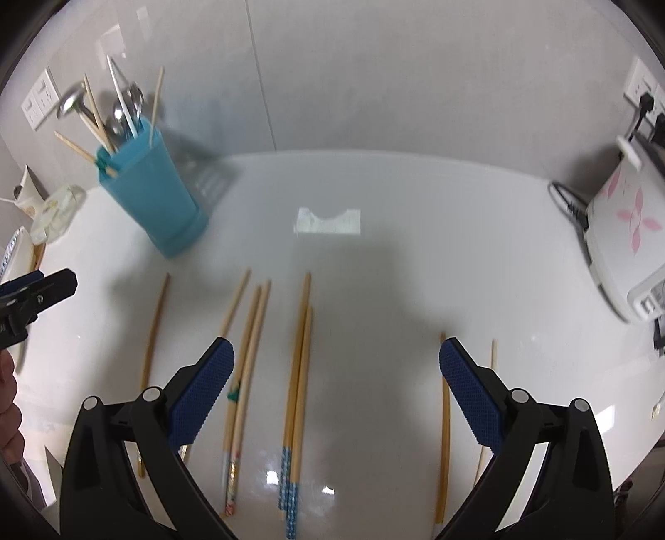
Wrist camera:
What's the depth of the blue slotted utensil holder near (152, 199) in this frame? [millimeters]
The depth is 198mm.
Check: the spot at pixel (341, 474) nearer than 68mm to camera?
No
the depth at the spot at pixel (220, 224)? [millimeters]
285mm or so.
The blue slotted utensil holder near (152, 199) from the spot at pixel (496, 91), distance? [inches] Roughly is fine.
Looks like 16in.
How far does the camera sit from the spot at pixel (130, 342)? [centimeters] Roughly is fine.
Close to 21cm.
